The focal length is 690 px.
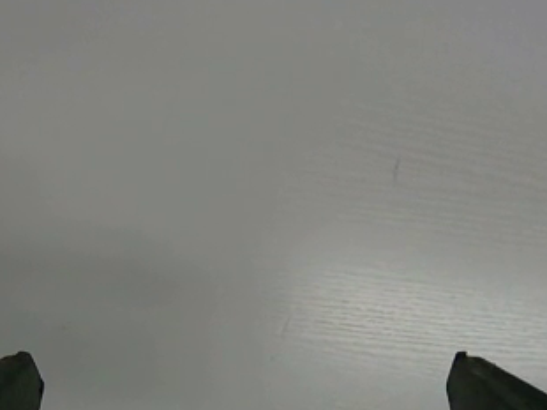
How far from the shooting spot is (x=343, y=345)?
0.401 meters

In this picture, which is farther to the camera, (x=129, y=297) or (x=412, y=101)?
(x=412, y=101)

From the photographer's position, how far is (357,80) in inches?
16.34

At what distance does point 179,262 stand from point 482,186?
7.34 inches

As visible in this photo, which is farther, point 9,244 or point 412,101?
point 412,101

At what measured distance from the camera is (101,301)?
389 millimetres

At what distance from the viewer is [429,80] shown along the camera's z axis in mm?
421

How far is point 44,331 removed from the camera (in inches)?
15.08

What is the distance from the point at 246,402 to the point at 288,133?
157 millimetres

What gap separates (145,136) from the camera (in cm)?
39.9

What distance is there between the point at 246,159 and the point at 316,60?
2.79 inches

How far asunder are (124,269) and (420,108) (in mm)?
197

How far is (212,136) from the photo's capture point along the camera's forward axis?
403 mm

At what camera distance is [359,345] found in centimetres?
40.3

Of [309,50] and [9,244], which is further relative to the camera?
[309,50]

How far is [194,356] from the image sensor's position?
391 mm

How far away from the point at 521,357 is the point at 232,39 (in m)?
0.255

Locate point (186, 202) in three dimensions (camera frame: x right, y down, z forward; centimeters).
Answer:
(-5.0, -0.1, 39.9)

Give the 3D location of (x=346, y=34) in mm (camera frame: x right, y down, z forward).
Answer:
(43, -98, 417)

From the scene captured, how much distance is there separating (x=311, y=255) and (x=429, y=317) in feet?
0.264

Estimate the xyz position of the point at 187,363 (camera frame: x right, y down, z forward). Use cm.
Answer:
(-4.9, 9.1, 39.0)
